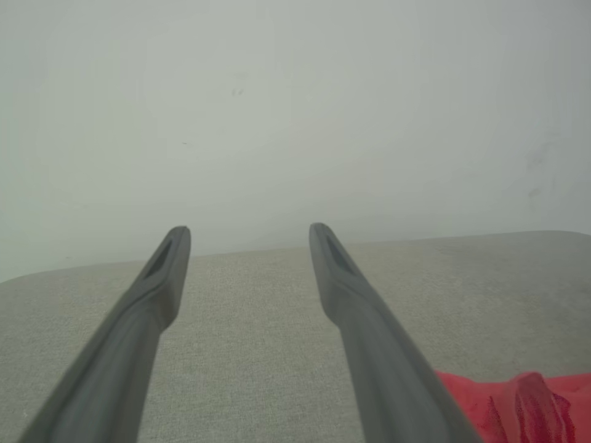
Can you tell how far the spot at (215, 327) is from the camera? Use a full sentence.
The spot at (215, 327) appears at a camera distance of 32.6 cm.
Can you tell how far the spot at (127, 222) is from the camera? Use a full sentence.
The spot at (127, 222) appears at a camera distance of 60.4 cm.
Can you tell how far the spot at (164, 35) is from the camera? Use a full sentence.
The spot at (164, 35) appears at a camera distance of 49.3 cm.
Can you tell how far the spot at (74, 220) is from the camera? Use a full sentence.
The spot at (74, 220) appears at a camera distance of 57.7 cm.
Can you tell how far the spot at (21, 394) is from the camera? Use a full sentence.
The spot at (21, 394) appears at a camera distance of 23.8 cm.
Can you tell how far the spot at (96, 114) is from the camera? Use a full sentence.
The spot at (96, 114) appears at a camera distance of 51.4 cm.
